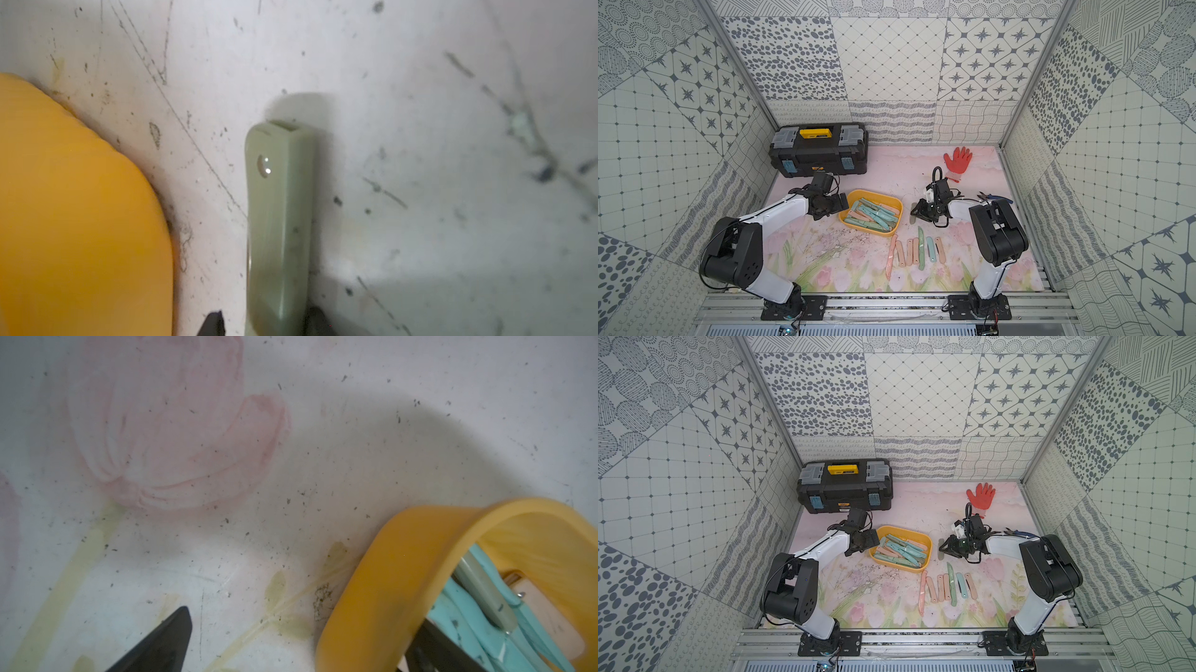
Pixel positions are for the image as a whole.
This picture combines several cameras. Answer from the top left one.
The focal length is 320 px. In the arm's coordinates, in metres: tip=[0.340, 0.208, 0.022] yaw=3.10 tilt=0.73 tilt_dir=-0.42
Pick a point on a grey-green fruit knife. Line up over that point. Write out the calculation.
Grey-green fruit knife: pixel (277, 240)
Spot straight below the gripper: (263, 330)
Error right in the picture ≈ 0.006 m
Error up in the picture ≈ 0.030 m
Picture right, in the arm's axes = (cos(yaw), sin(yaw)) = (cos(3.10), sin(3.10)) = (-0.999, 0.042)
Picture up, in the arm's axes = (-sin(yaw), cos(yaw)) = (-0.042, -0.999)
Move = error right × picture right + error up × picture up = 0.006 × (-0.999, 0.042) + 0.030 × (-0.042, -0.999) = (-0.007, -0.030) m
Target = tip + move = (0.340, 0.208) + (-0.007, -0.030) = (0.333, 0.178) m
Distance to move = √((-0.007)² + (-0.030)²) = 0.031 m
Lined up before the move (within 0.02 m)? 0.031 ≥ 0.02, so no
